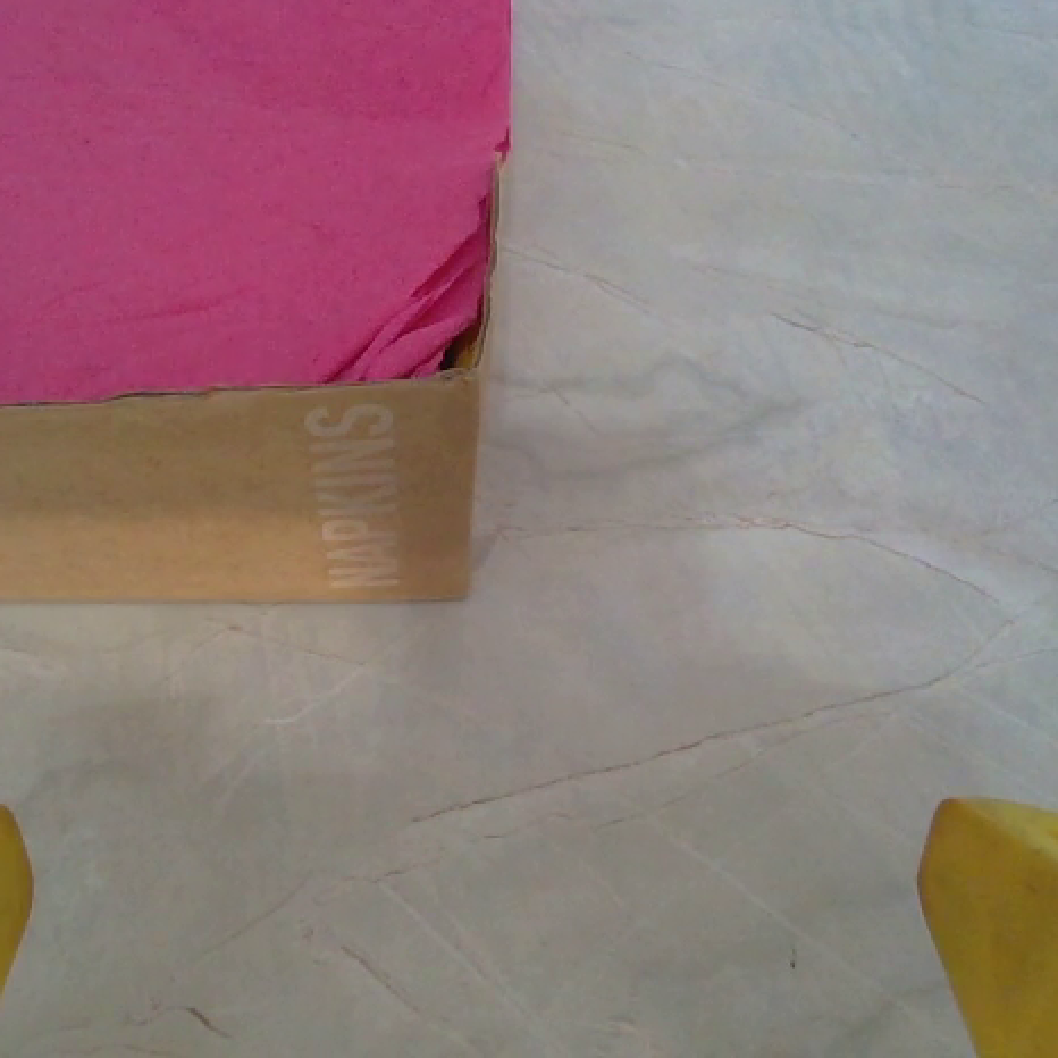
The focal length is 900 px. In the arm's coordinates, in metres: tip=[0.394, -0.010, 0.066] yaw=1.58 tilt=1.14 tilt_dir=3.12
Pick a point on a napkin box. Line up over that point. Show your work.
Napkin box: at (91, 500)
Where the gripper would land: (451, 963)
Error right in the picture ≈ -0.056 m
Error up in the picture ≈ 0.055 m
Picture right, in the arm's axes = (cos(yaw), sin(yaw)) = (cos(1.58), sin(1.58)) = (-0.009, 1.000)
Picture up, in the arm's axes = (-sin(yaw), cos(yaw)) = (-1.000, -0.009)
Move = error right × picture right + error up × picture up = -0.056 × (-0.009, 1.000) + 0.055 × (-1.000, -0.009) = (-0.054, -0.056) m
New position = tip + move = (0.394, -0.010) + (-0.054, -0.056) = (0.340, -0.066) m
Length of the move = √((-0.054)² + (-0.056)²) = 0.078 m
Lined up already (within 0.02 m)? 0.078 ≥ 0.02, so no
